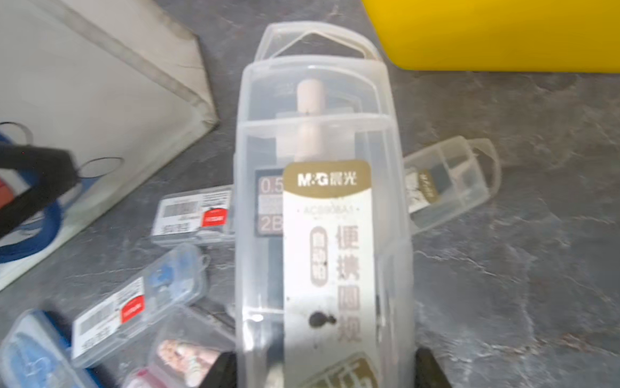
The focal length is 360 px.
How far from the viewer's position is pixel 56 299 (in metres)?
0.368

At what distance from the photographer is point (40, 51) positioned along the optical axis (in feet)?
0.809

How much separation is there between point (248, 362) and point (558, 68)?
23.1cm

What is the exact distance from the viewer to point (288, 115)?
8.8 centimetres

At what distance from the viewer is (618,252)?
0.173 metres

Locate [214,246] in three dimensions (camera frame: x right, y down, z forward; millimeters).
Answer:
(-76, 39, 296)

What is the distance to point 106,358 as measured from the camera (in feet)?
1.006

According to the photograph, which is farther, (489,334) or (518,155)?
(518,155)

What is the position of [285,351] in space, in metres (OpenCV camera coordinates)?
(-0.005, 0.032, 0.081)

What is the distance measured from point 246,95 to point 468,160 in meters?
0.162

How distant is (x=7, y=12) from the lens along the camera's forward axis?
8.90 inches

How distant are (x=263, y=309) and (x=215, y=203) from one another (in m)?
0.217

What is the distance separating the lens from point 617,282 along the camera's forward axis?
0.556ft

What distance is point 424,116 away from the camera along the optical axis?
0.248 metres

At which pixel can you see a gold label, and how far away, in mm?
[320, 204], 82 mm

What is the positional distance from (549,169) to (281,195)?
0.184 metres

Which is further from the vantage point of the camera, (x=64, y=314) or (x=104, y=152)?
(x=64, y=314)
